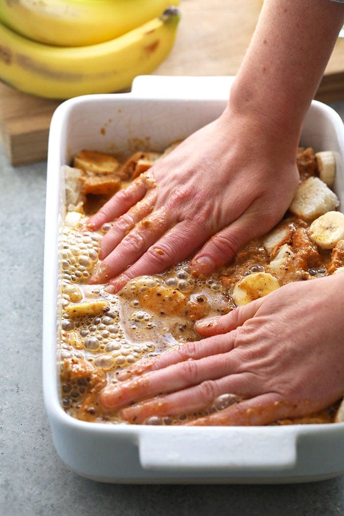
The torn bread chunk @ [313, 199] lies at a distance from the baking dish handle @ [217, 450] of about 23 cm.
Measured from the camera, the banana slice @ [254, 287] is 66 cm away.
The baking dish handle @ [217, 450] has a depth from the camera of 55 cm.
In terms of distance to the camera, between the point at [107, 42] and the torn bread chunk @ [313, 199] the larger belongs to the point at [107, 42].
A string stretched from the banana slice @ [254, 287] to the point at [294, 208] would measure 8 cm.
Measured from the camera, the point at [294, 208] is 71 cm away.
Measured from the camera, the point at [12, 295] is 75 cm away.
